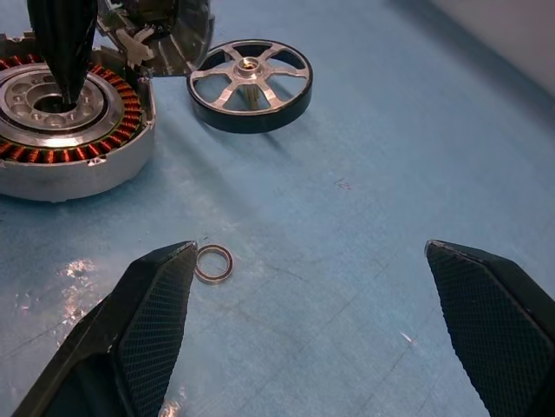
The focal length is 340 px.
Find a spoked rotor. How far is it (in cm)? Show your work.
Location: (250, 82)
Endpoints: (187, 86), (311, 86)
Size in pixels = 311 - 187 = 124 px
True size ≈ 8.2 cm
Depth = focal length · true size / size in pixels = 340 · 8.2 / 124 = 22.5 cm
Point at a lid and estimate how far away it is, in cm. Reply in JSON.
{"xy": [169, 35], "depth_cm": 16.6}
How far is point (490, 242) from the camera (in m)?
0.25
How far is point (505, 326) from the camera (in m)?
0.07
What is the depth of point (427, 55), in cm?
39.3
